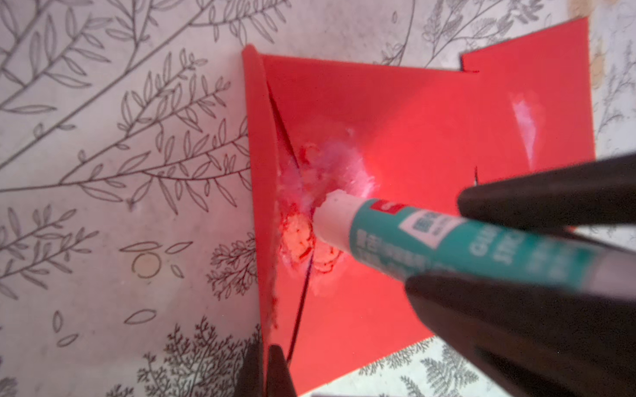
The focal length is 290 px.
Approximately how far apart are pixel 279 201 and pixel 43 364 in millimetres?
72

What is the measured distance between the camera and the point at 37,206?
0.194ft

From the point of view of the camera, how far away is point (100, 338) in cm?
6.9

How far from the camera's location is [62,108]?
0.197 feet

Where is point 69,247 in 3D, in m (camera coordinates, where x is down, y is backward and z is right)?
(0.011, -0.063, -0.062)

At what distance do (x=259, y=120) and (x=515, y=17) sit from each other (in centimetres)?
13.4

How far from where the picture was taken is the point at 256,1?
8.3 centimetres

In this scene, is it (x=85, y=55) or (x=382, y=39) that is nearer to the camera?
(x=85, y=55)

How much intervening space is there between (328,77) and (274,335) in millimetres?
79

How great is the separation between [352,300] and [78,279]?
0.276 feet

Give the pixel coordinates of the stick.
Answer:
(466,244)

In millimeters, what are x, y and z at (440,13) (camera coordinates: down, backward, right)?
(-68, -122, 47)

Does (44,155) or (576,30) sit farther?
(576,30)

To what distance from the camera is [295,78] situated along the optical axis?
8.9cm

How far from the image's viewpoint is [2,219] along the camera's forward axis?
56mm

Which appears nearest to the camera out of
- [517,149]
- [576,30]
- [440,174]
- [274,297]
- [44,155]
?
[44,155]

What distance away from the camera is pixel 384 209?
81 mm

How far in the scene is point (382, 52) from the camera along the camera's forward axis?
109mm
